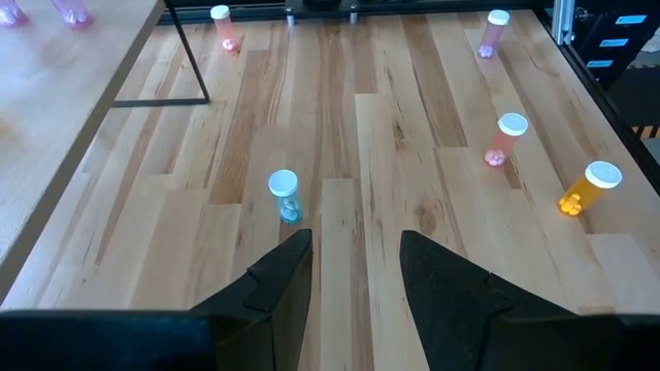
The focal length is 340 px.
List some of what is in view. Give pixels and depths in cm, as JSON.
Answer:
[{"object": "blue bottle", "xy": [284, 196], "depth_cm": 30.5}]

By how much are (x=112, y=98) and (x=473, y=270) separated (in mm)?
296

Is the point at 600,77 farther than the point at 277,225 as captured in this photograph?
Yes

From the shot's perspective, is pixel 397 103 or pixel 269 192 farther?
pixel 397 103

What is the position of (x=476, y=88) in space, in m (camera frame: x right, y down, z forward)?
(0.201, -0.140, 0.462)

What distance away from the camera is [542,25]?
542 mm

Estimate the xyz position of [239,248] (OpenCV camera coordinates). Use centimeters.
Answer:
(-9.4, 6.1, 33.8)

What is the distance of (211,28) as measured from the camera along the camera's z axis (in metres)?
0.57

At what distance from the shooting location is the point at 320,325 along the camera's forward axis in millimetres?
294

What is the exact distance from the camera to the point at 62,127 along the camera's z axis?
23.5 centimetres

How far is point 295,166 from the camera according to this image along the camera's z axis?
1.299ft

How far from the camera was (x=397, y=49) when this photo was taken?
518 millimetres

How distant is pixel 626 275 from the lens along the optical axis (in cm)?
30.8

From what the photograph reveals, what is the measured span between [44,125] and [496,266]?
391 millimetres

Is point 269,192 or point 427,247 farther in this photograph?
point 269,192

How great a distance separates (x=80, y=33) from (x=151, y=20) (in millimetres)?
62

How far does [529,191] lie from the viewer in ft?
1.19
